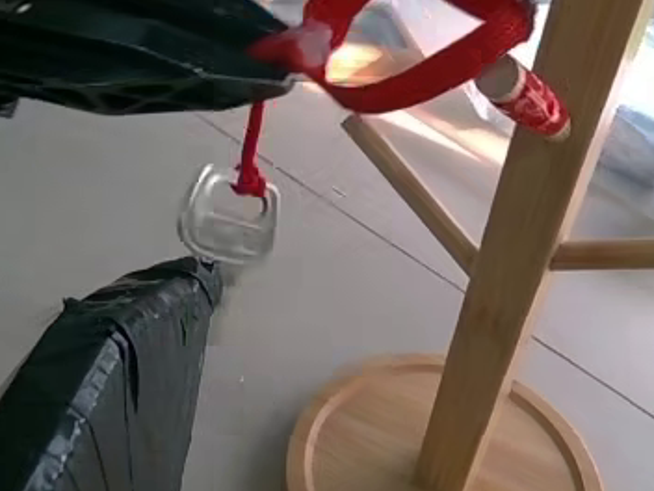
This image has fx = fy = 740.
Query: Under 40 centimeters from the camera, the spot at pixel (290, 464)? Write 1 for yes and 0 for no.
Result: 1
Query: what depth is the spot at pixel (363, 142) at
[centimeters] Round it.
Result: Somewhere near 24 centimeters.
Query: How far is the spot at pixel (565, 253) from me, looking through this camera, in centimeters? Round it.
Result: About 21 centimeters from the camera.
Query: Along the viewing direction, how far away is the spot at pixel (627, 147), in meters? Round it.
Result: 0.48 meters or so.
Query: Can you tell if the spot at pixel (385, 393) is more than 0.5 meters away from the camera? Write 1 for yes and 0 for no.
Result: 0
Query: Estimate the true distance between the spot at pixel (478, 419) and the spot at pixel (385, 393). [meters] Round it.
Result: My estimate is 0.07 meters.
